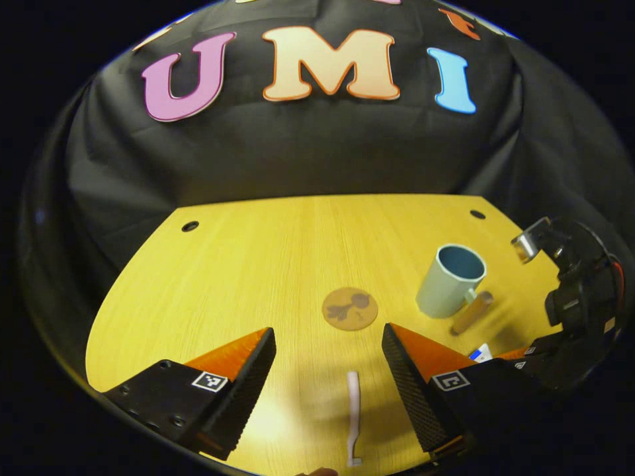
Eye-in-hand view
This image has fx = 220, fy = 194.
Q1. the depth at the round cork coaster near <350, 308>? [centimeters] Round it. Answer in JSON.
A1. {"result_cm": 32}

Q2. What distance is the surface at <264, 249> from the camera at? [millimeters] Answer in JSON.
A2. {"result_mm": 449}

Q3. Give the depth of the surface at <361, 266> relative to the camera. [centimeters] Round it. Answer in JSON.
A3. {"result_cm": 41}

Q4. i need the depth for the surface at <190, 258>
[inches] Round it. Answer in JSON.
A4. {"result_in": 16}

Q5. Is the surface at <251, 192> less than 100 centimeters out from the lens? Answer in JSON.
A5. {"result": true}

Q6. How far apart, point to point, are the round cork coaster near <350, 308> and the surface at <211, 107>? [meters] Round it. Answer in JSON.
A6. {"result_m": 0.63}

